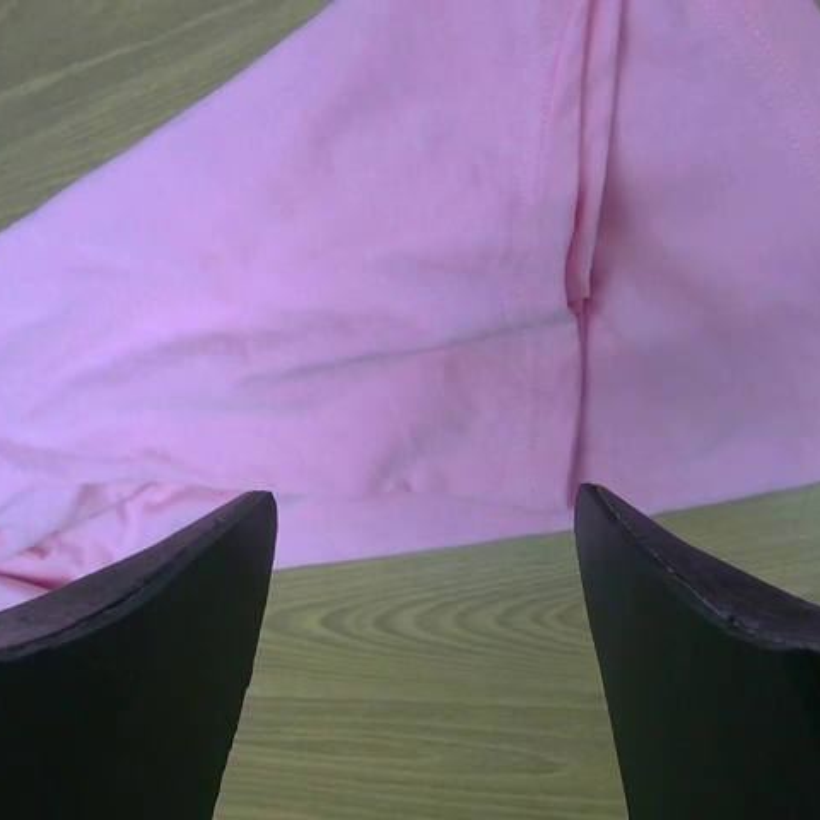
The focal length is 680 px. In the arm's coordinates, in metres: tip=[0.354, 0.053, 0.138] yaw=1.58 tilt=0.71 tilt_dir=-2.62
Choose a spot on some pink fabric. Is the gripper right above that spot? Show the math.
Pink fabric: pixel (472, 257)
Where the gripper would land: (547, 394)
Gap right in the picture ≈ -0.028 m
Gap up in the picture ≈ 0.048 m
Picture right, in the arm's axes = (cos(yaw), sin(yaw)) = (cos(1.58), sin(1.58)) = (-0.009, 1.000)
Picture up, in the arm's axes = (-sin(yaw), cos(yaw)) = (-1.000, -0.009)
Move = gap right × picture right + gap up × picture up = -0.028 × (-0.009, 1.000) + 0.048 × (-1.000, -0.009) = (-0.048, -0.028) m
Goal = tip + move = (0.354, 0.053) + (-0.048, -0.028) = (0.306, 0.025) m
Distance to move = √((-0.048)² + (-0.028)²) = 0.056 m
Lined up (within 0.02 m)? 0.056 ≥ 0.02, so no
